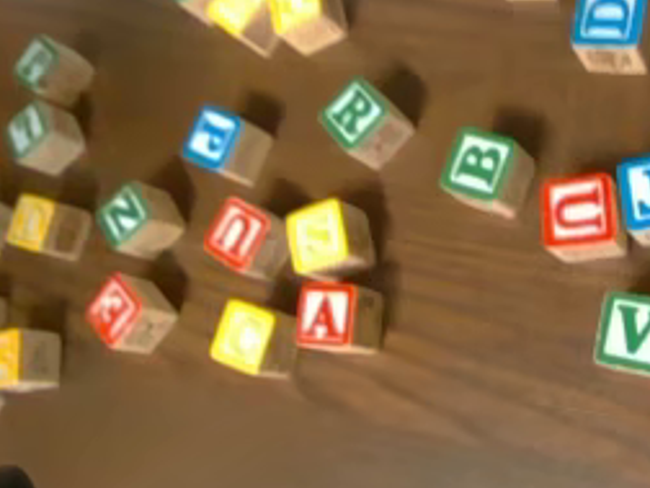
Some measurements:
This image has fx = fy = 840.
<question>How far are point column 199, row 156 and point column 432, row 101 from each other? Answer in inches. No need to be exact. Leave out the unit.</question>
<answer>5</answer>
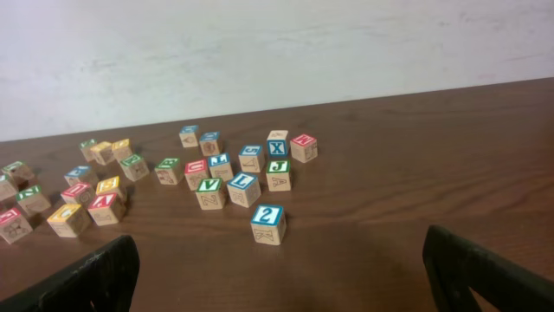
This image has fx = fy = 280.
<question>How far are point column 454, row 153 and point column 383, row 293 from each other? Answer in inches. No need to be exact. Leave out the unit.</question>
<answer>10</answer>
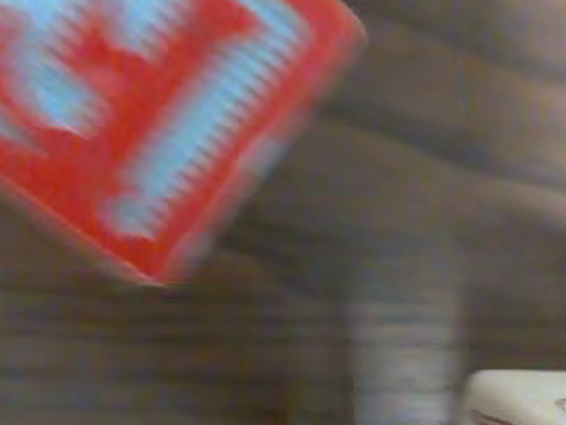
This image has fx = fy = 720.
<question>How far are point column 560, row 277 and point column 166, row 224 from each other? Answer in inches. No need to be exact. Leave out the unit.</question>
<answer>3</answer>
